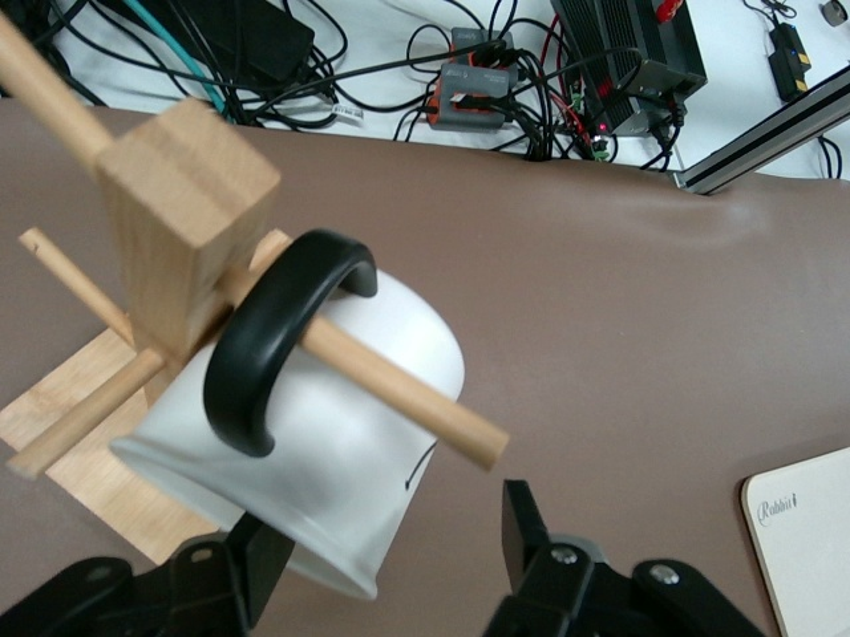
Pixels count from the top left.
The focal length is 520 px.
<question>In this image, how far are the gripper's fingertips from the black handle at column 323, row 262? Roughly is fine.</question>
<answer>4 in, roughly.</answer>
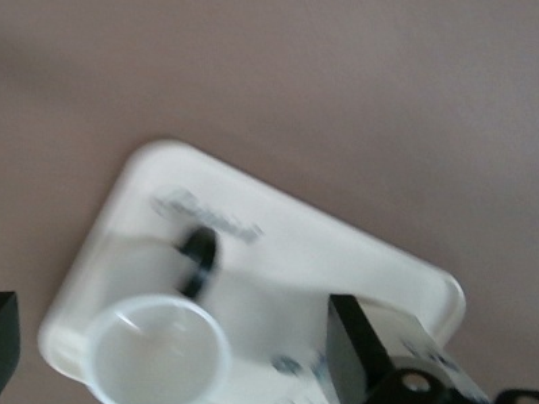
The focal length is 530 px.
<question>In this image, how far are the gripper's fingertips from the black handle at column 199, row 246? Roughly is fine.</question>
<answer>10 in, roughly.</answer>
